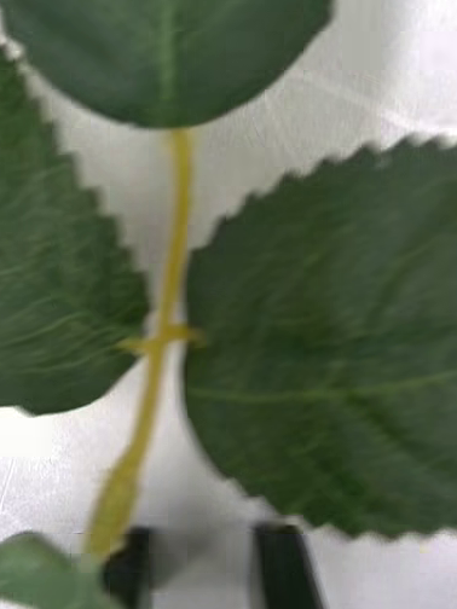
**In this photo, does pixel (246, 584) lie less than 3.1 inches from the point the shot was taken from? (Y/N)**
N

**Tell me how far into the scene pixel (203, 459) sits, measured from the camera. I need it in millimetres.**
93

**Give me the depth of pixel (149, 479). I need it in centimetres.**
9.4

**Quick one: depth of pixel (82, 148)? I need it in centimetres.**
7.6

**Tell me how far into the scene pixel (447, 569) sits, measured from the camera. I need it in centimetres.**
10.5

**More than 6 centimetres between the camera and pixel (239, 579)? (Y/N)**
Y

